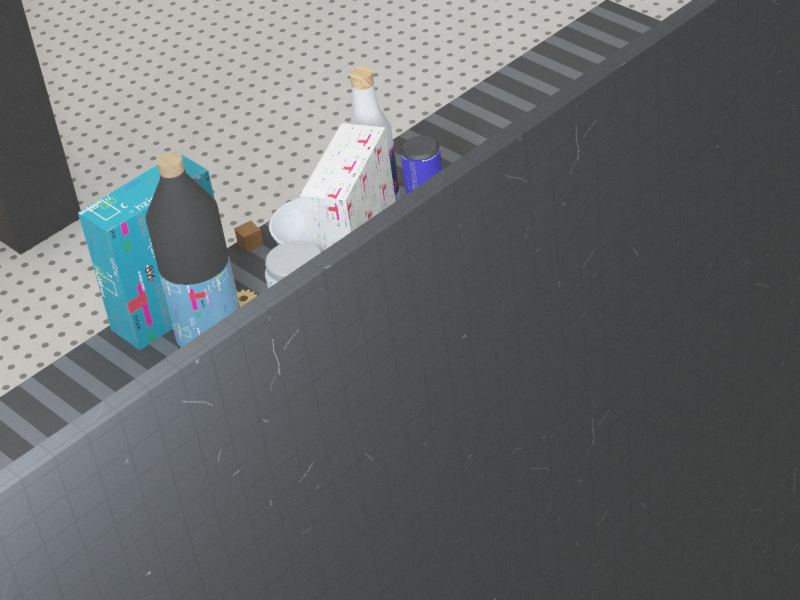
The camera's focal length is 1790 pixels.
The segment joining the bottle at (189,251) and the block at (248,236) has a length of 0.31 meters.
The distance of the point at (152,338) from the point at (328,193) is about 0.33 meters.
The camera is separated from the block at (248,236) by 2.45 meters.
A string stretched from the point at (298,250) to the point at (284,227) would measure 0.25 meters.
